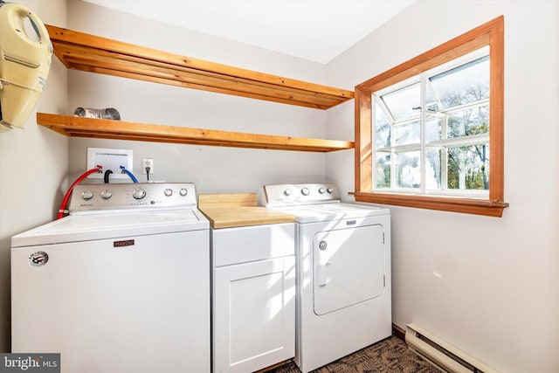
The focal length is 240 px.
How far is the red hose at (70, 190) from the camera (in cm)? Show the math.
Edges: (99, 165), (56, 218)
Actual size ≈ 43.7 cm
Apparent size = √((99 − 56)² + (218 − 165)²) = 68 px
Distance = focal length × actual size / apparent size = 240 × 43.7 / 68 = 154.2 cm
